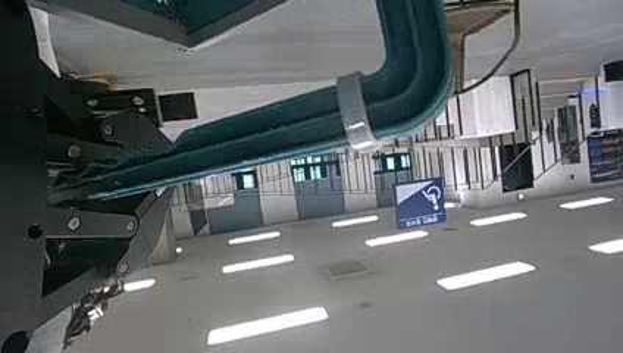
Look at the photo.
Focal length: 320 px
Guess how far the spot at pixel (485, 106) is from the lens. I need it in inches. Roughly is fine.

184 in

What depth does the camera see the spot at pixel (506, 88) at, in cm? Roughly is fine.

461 cm

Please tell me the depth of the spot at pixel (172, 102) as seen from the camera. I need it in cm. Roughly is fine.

32 cm

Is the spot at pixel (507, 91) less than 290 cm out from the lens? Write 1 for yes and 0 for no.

0

